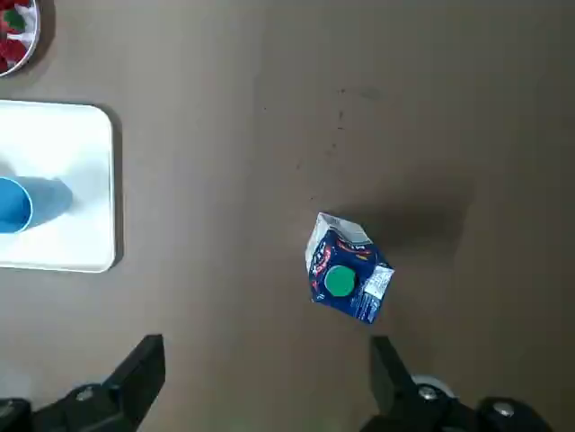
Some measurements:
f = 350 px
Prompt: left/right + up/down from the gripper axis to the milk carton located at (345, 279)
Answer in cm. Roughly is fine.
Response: right 7, down 4

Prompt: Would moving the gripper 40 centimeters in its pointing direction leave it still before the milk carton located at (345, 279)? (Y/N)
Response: N

